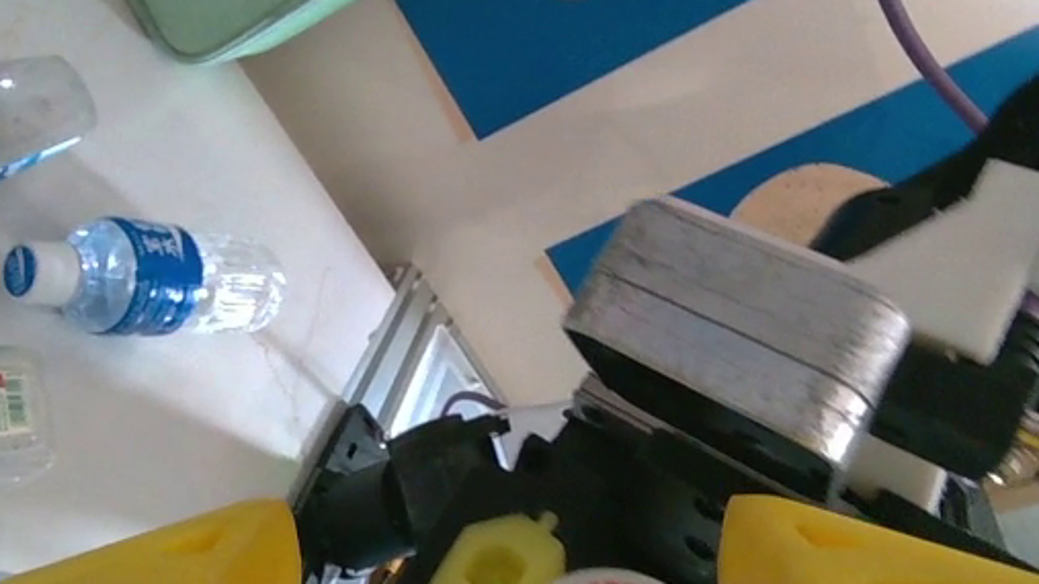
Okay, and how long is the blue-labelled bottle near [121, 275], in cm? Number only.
16.0
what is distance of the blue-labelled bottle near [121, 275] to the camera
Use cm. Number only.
40.5
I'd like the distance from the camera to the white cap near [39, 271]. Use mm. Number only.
377
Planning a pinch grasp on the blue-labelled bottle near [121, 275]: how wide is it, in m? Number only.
0.060
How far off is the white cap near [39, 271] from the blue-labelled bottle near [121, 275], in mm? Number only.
38
